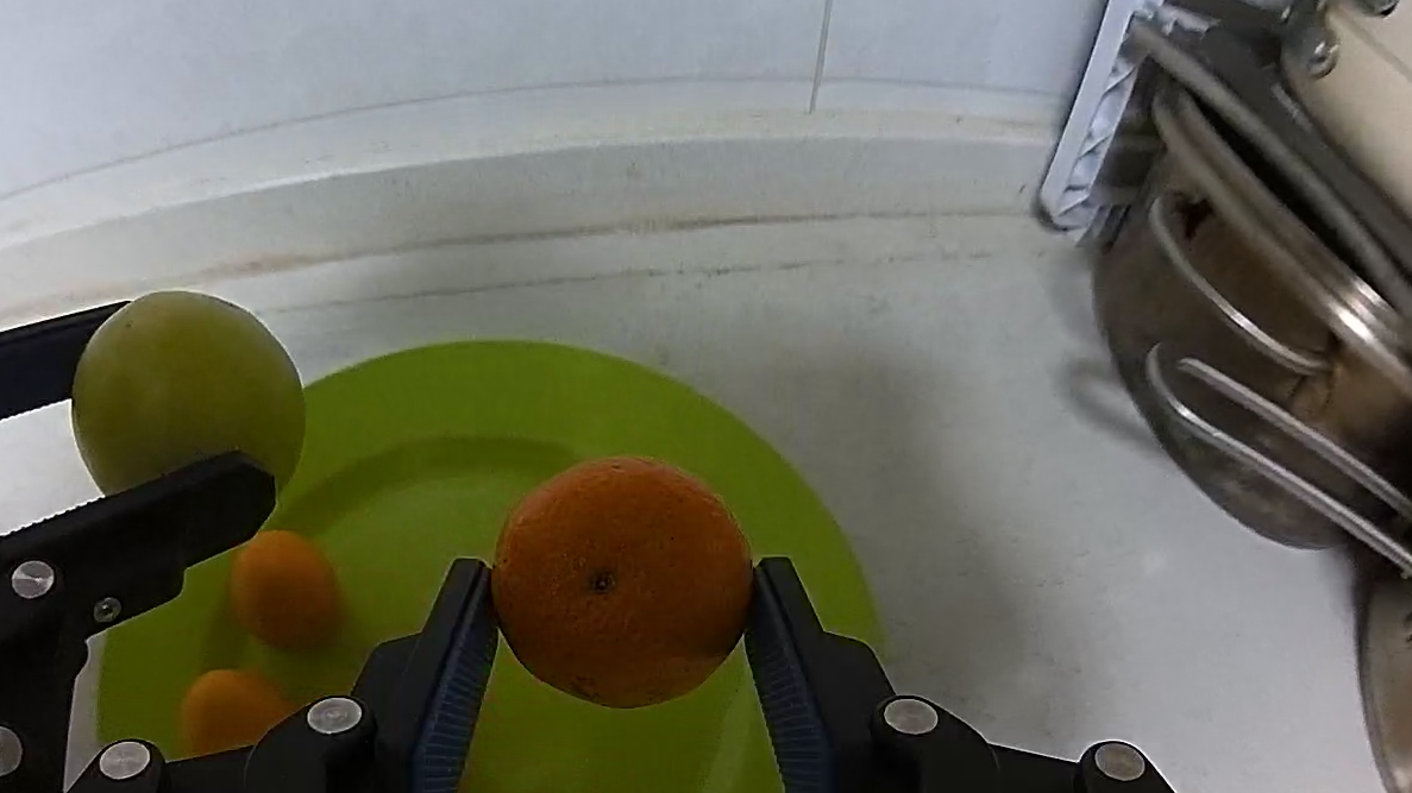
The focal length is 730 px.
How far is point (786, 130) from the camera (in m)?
0.29
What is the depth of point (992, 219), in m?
0.32
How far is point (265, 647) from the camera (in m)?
0.19
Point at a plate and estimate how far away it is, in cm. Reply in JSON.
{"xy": [402, 572], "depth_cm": 20.8}
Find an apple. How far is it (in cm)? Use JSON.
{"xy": [189, 389], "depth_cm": 11.2}
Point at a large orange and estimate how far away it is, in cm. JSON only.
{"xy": [623, 585], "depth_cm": 10.2}
